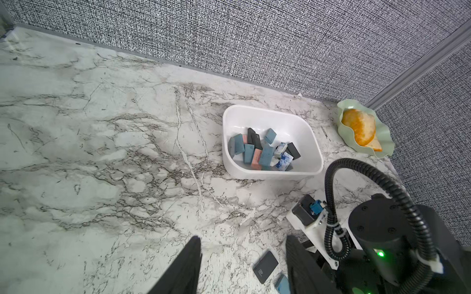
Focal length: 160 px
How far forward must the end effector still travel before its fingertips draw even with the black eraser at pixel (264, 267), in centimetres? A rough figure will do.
11 centimetres

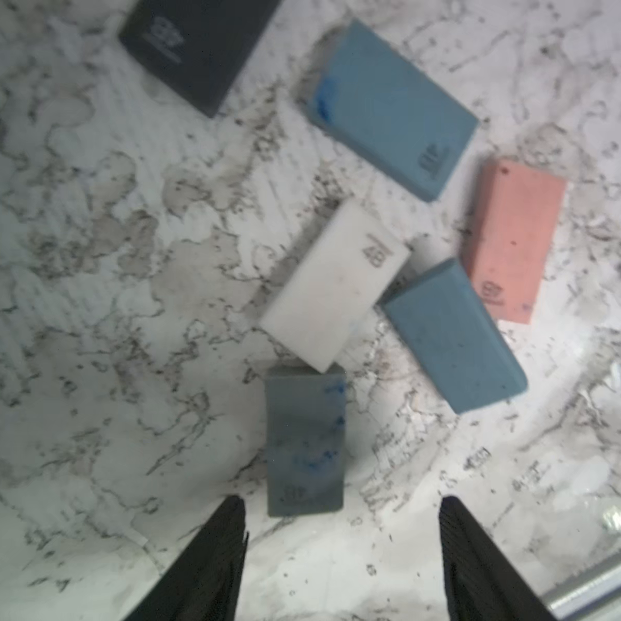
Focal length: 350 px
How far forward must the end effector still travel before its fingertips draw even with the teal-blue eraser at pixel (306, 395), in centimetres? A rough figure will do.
2 centimetres

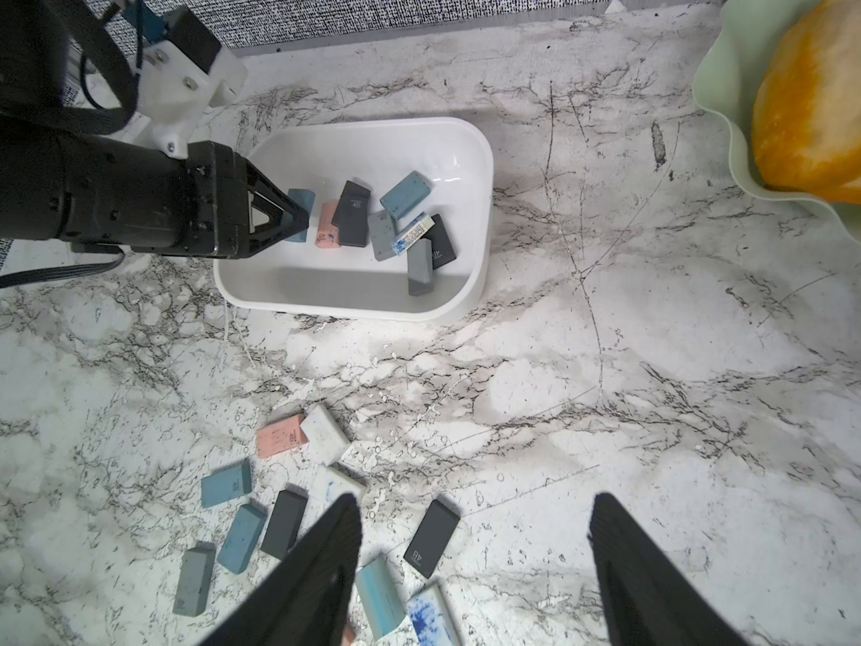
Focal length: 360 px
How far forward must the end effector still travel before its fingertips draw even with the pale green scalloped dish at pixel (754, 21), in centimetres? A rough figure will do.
28 centimetres

